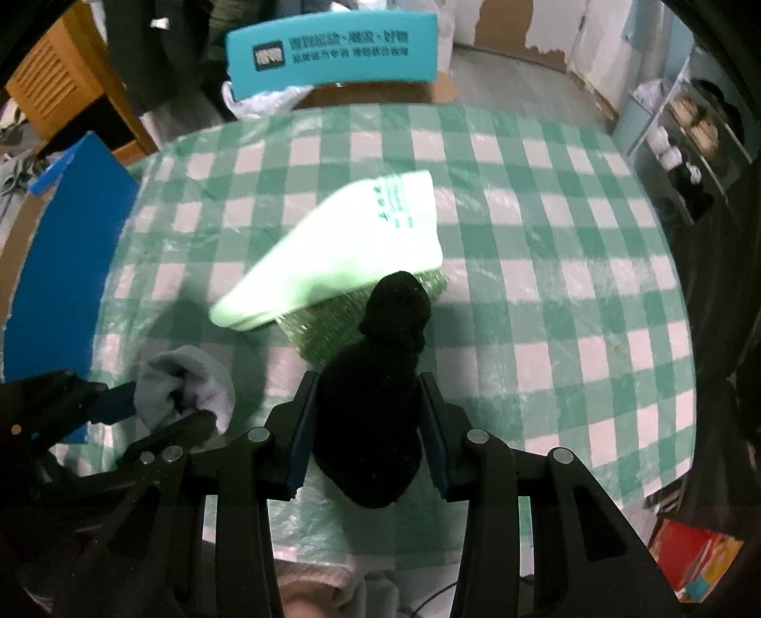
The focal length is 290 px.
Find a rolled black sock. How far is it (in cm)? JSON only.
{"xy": [380, 381], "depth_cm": 9.8}
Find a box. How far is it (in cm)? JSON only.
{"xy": [327, 328], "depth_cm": 17.7}
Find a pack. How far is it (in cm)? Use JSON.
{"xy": [342, 252], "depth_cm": 17.6}
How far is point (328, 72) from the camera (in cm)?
35.8
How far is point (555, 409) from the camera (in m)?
0.174
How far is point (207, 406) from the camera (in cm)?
12.8
